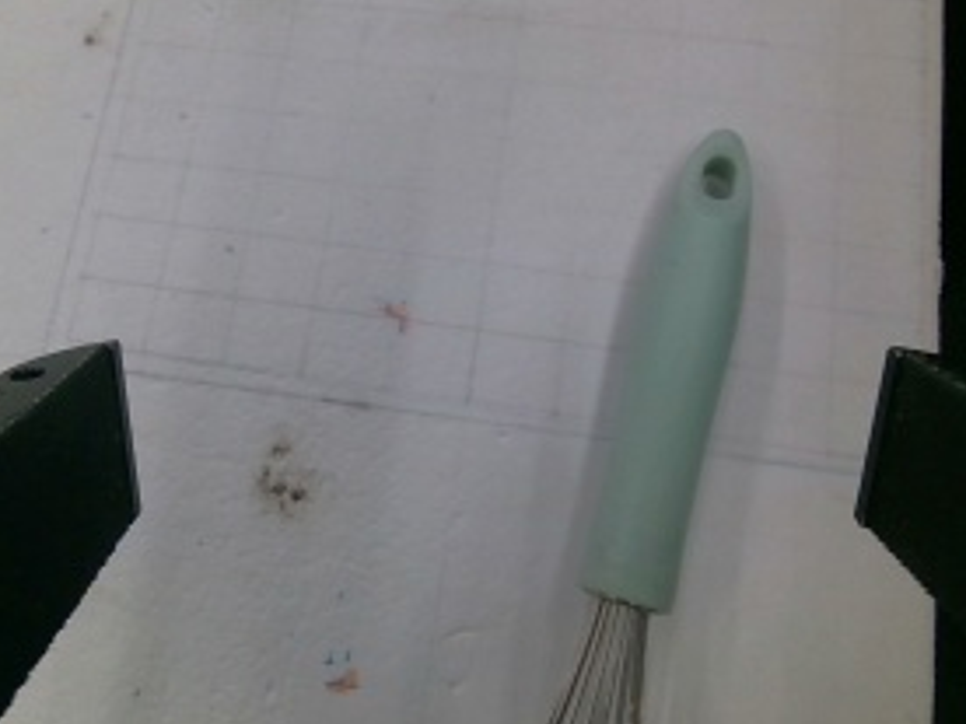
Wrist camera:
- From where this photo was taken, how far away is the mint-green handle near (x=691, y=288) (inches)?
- Its depth is about 7.6 inches.
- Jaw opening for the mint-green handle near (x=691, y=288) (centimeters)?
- Somewhere near 2.5 centimeters.
